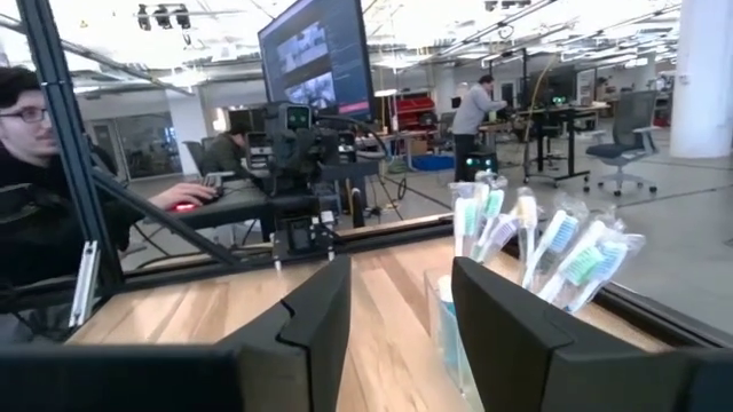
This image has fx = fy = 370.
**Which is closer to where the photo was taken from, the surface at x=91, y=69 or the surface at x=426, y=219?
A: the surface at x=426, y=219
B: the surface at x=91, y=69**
A

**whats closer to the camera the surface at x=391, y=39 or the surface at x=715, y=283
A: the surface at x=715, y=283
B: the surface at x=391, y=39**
A

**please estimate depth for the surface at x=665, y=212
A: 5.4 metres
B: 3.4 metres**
B

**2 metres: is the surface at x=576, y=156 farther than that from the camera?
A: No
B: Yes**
B

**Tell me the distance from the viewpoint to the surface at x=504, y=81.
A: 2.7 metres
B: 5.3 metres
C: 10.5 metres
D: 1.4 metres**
B

